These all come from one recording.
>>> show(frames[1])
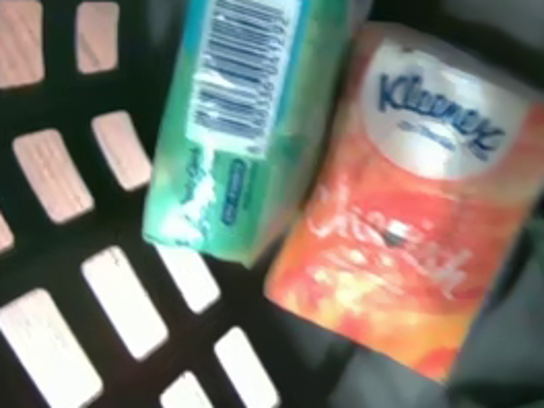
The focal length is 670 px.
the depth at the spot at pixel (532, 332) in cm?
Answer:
The spot at pixel (532, 332) has a depth from the camera of 17.9 cm.
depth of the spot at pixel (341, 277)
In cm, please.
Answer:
The spot at pixel (341, 277) lies at roughly 16.0 cm from the camera.
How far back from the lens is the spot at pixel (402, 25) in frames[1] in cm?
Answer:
The spot at pixel (402, 25) in frames[1] sits 15.2 cm from the camera.
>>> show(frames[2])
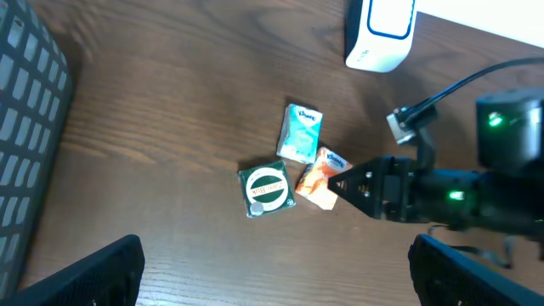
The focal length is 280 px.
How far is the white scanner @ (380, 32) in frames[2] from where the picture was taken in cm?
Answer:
The white scanner @ (380, 32) in frames[2] lies at roughly 40.2 cm from the camera.
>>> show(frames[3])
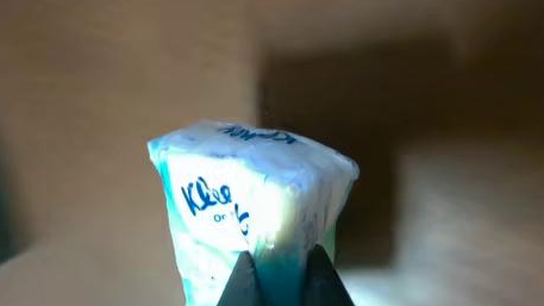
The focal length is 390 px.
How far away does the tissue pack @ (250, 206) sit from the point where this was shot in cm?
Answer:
By my estimate, the tissue pack @ (250, 206) is 8.6 cm from the camera.
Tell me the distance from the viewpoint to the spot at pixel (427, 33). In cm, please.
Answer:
The spot at pixel (427, 33) appears at a camera distance of 10.4 cm.
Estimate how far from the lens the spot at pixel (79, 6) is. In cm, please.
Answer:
By my estimate, the spot at pixel (79, 6) is 15.3 cm from the camera.
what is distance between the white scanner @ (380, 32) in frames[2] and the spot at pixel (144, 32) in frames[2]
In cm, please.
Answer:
The distance from the white scanner @ (380, 32) in frames[2] to the spot at pixel (144, 32) in frames[2] is 34.0 cm.
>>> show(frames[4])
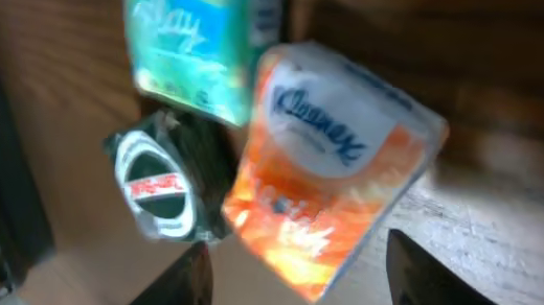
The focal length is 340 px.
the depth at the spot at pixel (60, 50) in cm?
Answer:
The distance between the lens and the spot at pixel (60, 50) is 23.2 cm.
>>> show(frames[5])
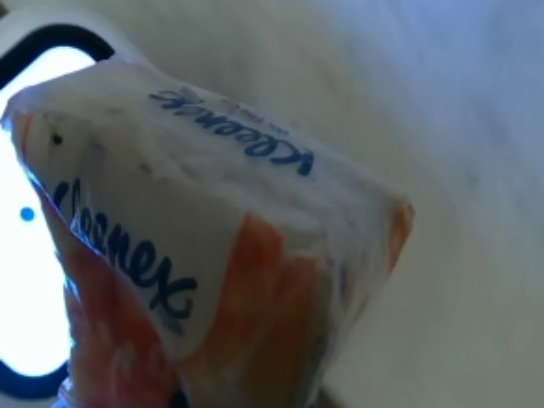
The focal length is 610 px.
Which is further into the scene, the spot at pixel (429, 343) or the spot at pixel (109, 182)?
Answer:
Between the spot at pixel (109, 182) and the spot at pixel (429, 343), the one that lies farther from the camera is the spot at pixel (429, 343).
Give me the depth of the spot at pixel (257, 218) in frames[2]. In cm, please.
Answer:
The spot at pixel (257, 218) in frames[2] is at a depth of 37.6 cm.
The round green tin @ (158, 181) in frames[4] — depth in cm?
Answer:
The round green tin @ (158, 181) in frames[4] sits 16.3 cm from the camera.
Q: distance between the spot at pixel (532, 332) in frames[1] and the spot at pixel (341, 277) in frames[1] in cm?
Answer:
distance from the spot at pixel (532, 332) in frames[1] to the spot at pixel (341, 277) in frames[1] is roughly 6.3 cm
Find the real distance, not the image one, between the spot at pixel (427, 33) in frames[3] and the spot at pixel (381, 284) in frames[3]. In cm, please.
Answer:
From the spot at pixel (427, 33) in frames[3] to the spot at pixel (381, 284) in frames[3] it is 8.1 cm.
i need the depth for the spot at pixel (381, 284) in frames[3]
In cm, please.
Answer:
The distance from the camera to the spot at pixel (381, 284) in frames[3] is 13.1 cm.
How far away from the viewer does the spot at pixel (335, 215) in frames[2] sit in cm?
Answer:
The camera depth at the spot at pixel (335, 215) in frames[2] is 40.2 cm.
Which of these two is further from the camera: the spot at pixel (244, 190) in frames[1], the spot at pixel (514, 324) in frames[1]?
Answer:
Of the spot at pixel (244, 190) in frames[1] and the spot at pixel (514, 324) in frames[1], the more distant from the viewpoint is the spot at pixel (514, 324) in frames[1].
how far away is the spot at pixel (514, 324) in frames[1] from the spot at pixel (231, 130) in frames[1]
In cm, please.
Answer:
The segment joining the spot at pixel (231, 130) in frames[1] and the spot at pixel (514, 324) in frames[1] has a length of 10.0 cm.
